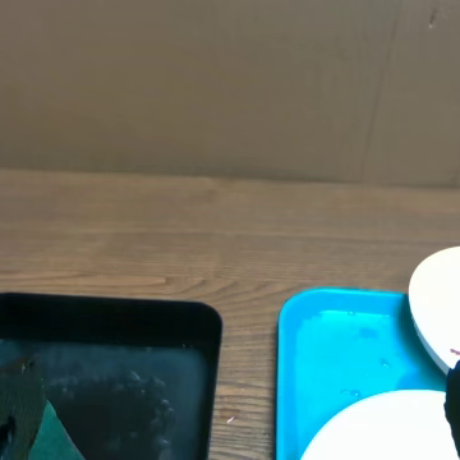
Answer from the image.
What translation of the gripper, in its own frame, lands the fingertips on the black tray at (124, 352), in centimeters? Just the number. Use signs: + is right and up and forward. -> -9.3, -15.0, 17.3
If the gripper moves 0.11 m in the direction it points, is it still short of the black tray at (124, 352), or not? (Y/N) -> Y
